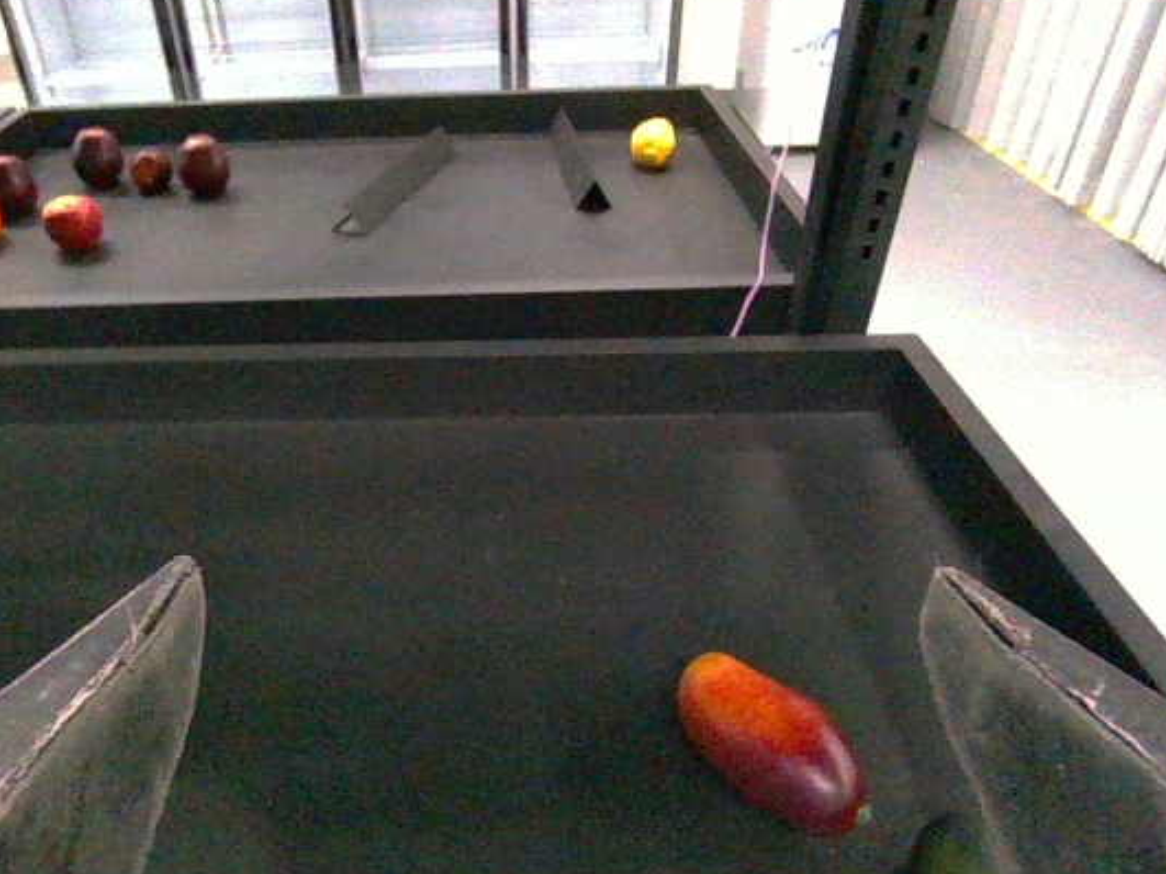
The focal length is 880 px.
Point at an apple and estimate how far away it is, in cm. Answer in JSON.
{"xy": [73, 218], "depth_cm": 112.6}
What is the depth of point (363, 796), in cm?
50.4
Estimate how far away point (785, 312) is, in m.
0.881
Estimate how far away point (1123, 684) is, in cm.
7.9
